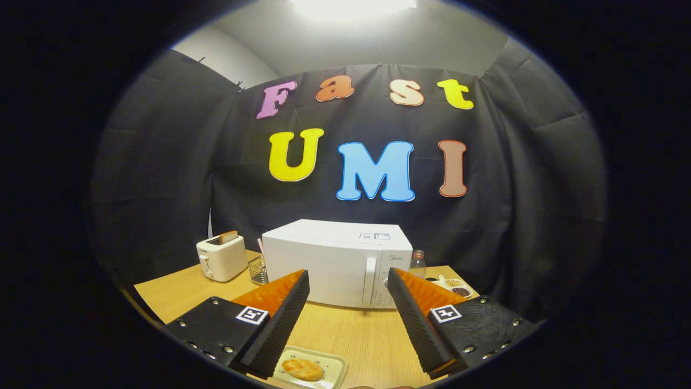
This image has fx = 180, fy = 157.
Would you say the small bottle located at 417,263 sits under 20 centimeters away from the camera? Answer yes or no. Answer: No
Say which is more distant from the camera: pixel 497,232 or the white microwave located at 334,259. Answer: Pixel 497,232, by depth.
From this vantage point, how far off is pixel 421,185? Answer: Roughly 0.710 meters.
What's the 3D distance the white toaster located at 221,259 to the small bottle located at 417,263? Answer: Best guess: 0.622 meters.
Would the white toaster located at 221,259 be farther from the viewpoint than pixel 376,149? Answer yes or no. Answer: No
